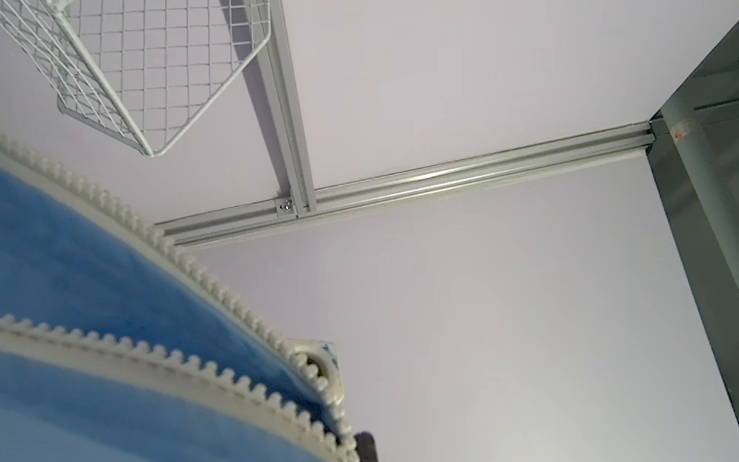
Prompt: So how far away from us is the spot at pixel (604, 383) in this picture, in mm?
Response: 715

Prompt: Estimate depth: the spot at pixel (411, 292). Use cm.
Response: 73.6

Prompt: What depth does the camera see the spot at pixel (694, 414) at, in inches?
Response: 27.9

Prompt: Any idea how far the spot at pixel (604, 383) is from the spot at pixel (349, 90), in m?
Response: 0.523

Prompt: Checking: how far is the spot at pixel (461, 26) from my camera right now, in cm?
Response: 51.4

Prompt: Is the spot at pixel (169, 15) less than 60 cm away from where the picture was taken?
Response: yes

